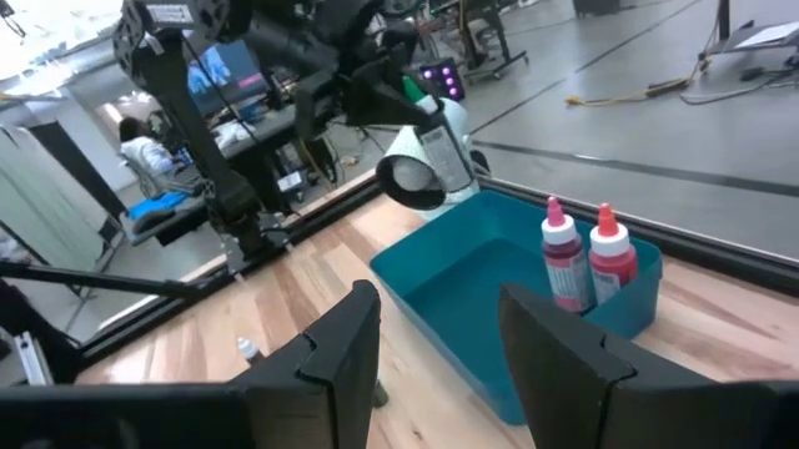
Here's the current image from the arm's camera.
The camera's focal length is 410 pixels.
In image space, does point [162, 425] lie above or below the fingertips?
below
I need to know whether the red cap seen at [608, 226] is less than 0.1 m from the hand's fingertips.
no
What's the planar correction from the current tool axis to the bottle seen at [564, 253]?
134 mm to the right, then 93 mm down
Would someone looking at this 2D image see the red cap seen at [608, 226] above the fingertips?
yes
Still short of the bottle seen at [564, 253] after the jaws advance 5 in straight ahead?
yes
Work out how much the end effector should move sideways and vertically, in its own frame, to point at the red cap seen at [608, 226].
152 mm to the right, then 56 mm down
